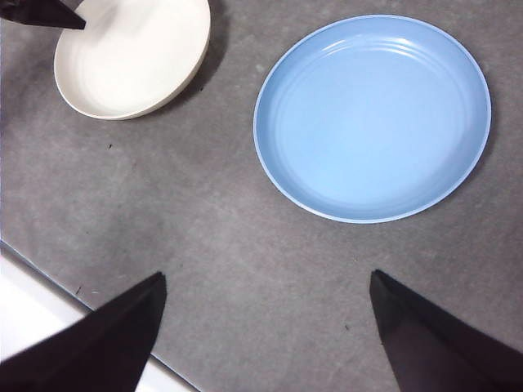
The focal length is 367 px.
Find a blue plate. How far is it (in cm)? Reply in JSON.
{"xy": [372, 114], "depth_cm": 34.2}
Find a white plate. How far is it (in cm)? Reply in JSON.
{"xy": [130, 58], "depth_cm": 44.1}
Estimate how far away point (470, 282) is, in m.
0.29
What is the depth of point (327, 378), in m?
0.29
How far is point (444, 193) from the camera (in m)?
0.29
